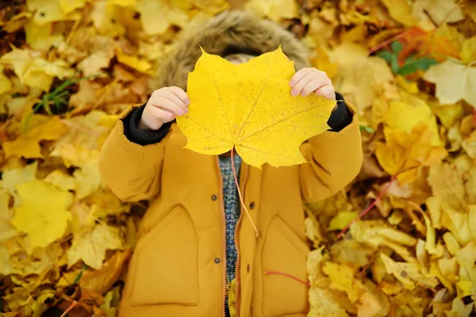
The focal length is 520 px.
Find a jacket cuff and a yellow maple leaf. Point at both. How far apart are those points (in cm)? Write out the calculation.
Jacket cuff: at (140, 132), depth ≈ 74.2 cm
Yellow maple leaf: at (251, 109), depth ≈ 66.6 cm
Offset in the image plane ≈ 15.7 cm
Depth offset = 74.2 − 66.6 = 7.6 cm
Distance = √(offset in the image plane² + depth offset²) = √(15.7² + 7.6²) = 17.4 cm
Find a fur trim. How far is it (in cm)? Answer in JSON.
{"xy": [225, 37], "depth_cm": 92.1}
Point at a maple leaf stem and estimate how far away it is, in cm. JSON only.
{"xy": [241, 196], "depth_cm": 82.2}
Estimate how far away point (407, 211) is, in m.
0.96
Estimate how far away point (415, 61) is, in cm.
102.4
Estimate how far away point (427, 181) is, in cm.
95.7
